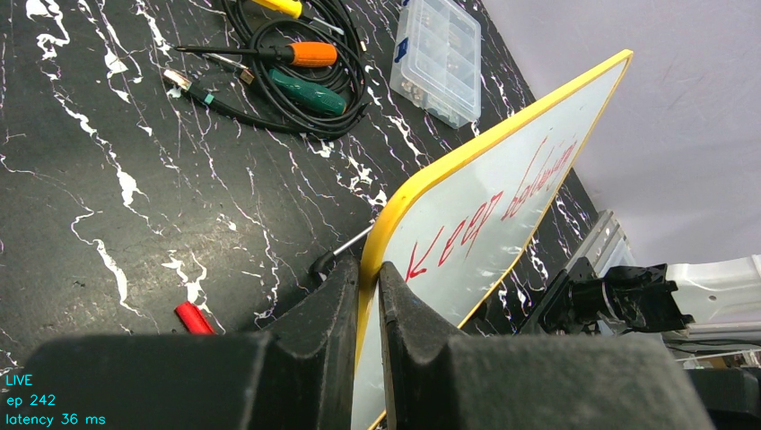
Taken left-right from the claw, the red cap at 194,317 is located 0.133 metres to the left.
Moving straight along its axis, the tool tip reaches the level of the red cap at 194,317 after 0.047 metres.
